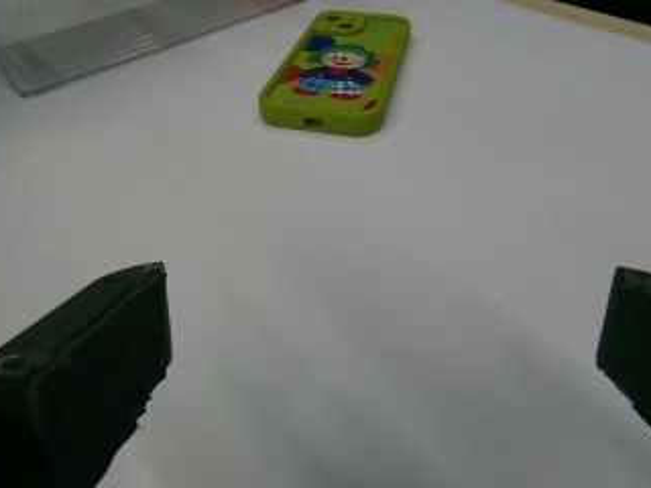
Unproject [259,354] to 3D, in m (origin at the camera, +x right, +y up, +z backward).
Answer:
(-0.024, -0.041, -0.166)

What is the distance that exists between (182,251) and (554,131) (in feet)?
0.708

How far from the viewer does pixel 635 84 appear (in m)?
0.285

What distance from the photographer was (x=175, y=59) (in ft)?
1.093

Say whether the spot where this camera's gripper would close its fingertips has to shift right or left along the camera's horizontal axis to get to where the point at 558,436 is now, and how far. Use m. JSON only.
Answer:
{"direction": "right", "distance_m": 0.063}

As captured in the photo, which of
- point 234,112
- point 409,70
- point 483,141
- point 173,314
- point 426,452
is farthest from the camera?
point 409,70

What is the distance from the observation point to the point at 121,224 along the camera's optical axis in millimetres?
216

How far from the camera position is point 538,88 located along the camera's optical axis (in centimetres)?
28.6

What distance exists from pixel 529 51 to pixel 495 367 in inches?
10.47

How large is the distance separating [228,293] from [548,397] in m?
0.126

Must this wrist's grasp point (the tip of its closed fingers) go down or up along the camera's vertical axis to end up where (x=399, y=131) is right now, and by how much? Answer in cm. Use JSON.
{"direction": "up", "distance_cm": 7.3}

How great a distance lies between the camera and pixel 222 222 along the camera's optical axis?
0.214 metres

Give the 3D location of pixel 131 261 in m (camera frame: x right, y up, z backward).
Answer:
(-0.087, -0.008, -0.200)

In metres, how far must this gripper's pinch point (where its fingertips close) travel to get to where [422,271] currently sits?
0.081

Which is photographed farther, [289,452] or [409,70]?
[409,70]

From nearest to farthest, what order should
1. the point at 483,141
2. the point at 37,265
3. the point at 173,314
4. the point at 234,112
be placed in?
the point at 173,314
the point at 37,265
the point at 483,141
the point at 234,112

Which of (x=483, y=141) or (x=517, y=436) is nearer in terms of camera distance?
(x=517, y=436)

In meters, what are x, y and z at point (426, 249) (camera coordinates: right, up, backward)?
(0.045, -0.002, -0.196)

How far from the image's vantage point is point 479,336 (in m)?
0.165

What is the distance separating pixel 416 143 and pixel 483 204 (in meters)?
0.059

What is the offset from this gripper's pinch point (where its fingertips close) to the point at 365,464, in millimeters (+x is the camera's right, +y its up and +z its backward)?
(0, -62, -25)

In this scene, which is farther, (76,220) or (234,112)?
(234,112)

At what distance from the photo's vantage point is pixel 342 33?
0.326 m

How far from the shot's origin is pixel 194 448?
0.472 ft

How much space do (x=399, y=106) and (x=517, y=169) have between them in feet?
0.281

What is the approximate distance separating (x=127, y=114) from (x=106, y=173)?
61 mm

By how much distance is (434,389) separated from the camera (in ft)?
0.500
